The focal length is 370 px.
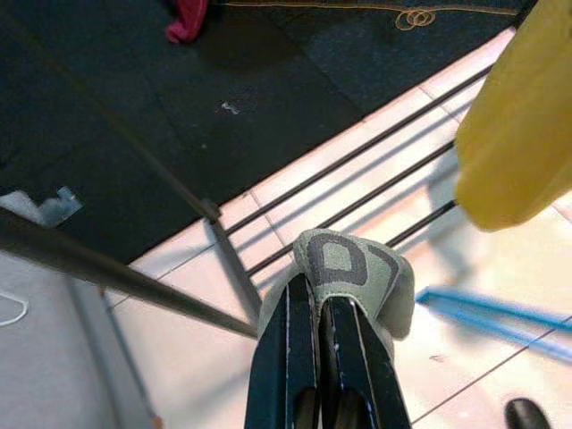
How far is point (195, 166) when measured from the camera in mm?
1010

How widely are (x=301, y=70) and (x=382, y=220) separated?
1.729 ft

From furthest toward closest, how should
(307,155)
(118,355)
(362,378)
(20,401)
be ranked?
(307,155) > (118,355) > (20,401) > (362,378)

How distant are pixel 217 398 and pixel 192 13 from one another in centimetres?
113.0

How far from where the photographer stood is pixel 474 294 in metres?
0.769

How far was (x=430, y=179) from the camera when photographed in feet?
2.906

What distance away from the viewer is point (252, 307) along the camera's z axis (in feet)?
2.309

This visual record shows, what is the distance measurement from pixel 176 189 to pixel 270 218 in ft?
1.057

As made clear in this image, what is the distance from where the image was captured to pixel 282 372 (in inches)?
2.82

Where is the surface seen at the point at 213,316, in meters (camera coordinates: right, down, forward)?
(-0.080, 0.111, 0.397)

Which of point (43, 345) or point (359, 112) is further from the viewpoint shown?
point (359, 112)

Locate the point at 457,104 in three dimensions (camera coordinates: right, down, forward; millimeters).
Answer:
(449, -293, 948)

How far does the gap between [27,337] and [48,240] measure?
0.466m

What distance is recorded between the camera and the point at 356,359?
0.075 m

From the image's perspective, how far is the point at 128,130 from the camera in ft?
1.679

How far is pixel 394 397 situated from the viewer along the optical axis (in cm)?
6.9

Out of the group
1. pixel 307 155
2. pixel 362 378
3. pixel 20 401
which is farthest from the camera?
pixel 307 155

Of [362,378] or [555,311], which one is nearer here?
[362,378]

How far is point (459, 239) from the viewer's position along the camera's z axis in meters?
0.818

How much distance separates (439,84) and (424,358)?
700 mm

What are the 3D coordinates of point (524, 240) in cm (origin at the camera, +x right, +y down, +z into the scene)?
(52.1, 5.6, 78.8)

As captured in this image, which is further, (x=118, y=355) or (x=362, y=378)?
(x=118, y=355)

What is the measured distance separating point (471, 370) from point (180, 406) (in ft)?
1.998
